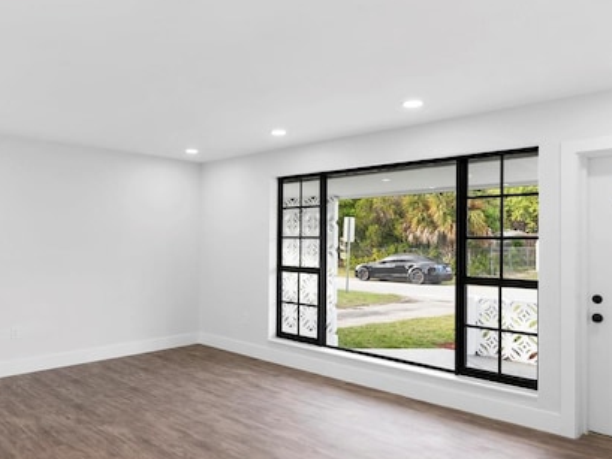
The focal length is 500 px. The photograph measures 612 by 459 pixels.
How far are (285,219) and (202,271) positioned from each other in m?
1.57

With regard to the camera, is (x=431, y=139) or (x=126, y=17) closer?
(x=126, y=17)

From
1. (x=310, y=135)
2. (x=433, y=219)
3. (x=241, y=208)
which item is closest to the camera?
(x=310, y=135)

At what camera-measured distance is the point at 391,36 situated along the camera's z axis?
278cm

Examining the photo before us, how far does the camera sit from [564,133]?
4070 mm

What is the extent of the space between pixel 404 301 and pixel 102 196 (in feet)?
24.1

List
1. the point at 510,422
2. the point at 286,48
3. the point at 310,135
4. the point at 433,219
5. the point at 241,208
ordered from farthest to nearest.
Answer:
the point at 433,219
the point at 241,208
the point at 310,135
the point at 510,422
the point at 286,48

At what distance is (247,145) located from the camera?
577cm

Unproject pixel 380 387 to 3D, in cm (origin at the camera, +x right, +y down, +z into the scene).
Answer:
(71, 156, 498)

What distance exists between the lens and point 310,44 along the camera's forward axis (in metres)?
2.85

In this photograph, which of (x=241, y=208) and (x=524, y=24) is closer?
(x=524, y=24)

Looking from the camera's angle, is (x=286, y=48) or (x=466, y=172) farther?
(x=466, y=172)

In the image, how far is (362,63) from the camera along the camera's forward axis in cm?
318

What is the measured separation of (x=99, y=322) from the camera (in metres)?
5.81

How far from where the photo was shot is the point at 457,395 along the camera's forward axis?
14.8ft

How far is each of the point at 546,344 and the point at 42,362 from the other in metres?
5.00

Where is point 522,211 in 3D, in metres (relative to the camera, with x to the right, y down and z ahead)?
(1.77, -0.15, 4.34)

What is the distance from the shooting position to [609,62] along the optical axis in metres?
3.30

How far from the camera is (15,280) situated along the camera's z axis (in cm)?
509

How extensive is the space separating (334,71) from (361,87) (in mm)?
420

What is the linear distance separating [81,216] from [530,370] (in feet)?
16.0

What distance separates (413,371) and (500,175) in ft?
6.34

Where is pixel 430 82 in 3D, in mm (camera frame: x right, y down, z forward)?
(850, -1025, 3596)
